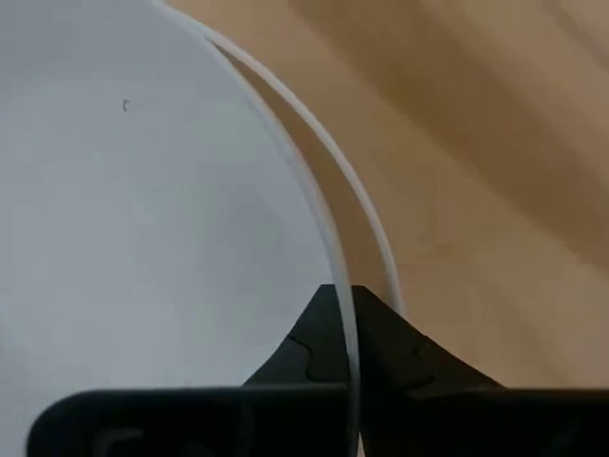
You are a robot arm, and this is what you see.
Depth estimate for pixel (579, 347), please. roughly 141 millimetres
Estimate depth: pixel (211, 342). roughly 135 millimetres
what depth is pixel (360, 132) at roughly 140 millimetres
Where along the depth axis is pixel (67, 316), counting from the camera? roughly 145 millimetres
